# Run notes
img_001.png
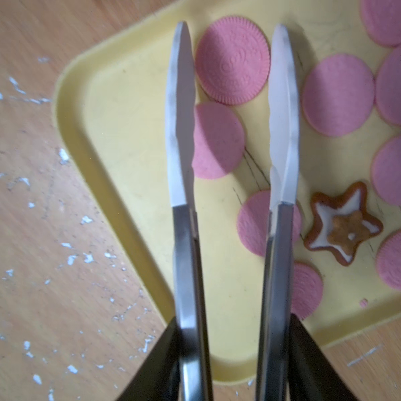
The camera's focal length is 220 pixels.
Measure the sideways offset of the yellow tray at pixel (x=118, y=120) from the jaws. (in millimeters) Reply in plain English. Roughly 68 millimetres left for the yellow tray at pixel (x=118, y=120).
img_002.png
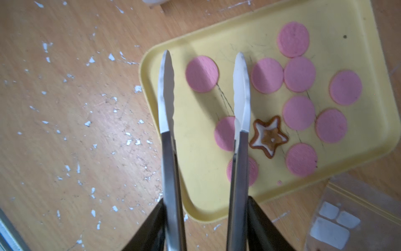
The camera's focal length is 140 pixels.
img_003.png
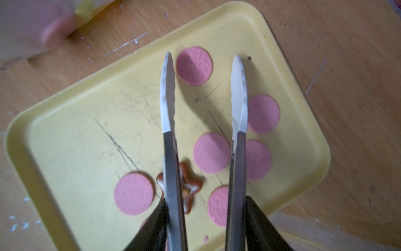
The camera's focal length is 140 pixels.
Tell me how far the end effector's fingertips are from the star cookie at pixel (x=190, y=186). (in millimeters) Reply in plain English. 57 millimetres in a straight line.
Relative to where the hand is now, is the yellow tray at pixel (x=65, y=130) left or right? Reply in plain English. Looks like left.
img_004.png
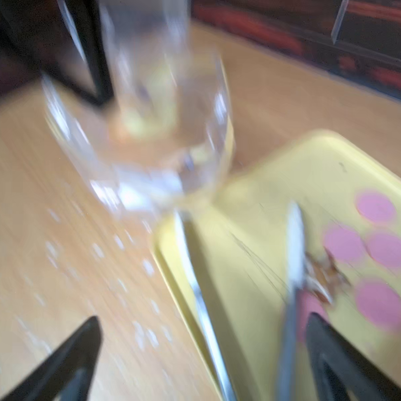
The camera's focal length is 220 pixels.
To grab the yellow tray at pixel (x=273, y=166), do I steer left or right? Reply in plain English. Hmm, right.
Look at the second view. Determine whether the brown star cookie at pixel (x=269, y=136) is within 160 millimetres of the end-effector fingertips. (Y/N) Y
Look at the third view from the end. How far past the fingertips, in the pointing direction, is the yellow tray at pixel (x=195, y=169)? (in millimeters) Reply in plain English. 81 millimetres.
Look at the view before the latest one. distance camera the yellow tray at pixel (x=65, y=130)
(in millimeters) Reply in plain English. It's 157 millimetres away.
